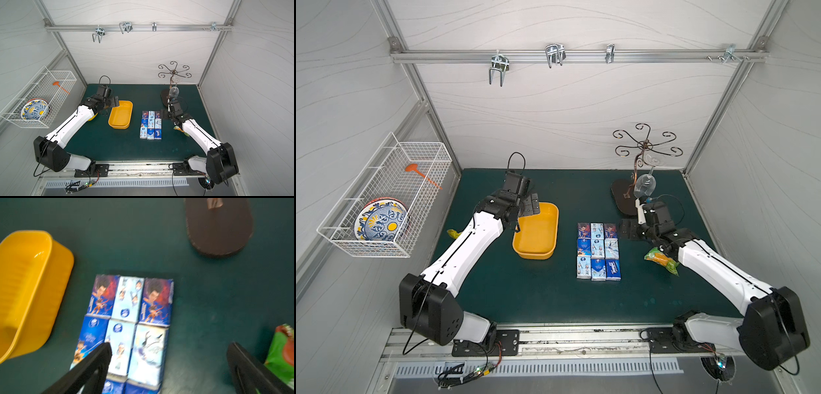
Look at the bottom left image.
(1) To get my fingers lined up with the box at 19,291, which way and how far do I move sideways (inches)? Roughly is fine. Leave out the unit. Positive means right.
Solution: -14
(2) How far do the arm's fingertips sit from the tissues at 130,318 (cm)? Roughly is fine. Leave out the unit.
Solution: 14
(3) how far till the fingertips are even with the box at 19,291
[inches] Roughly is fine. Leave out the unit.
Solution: 8
